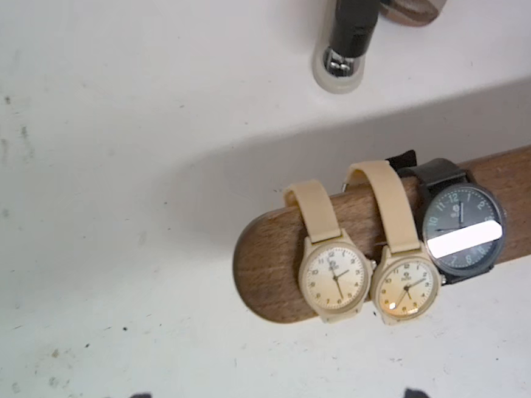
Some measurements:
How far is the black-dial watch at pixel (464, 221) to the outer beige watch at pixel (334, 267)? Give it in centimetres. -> Close to 6.4 centimetres.
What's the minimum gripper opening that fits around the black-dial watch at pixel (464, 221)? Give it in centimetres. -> Something like 3.8 centimetres.
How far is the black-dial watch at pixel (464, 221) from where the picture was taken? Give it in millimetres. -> The camera is 187 millimetres from the black-dial watch at pixel (464, 221).
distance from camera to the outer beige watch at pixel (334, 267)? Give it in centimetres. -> Roughly 17.9 centimetres.
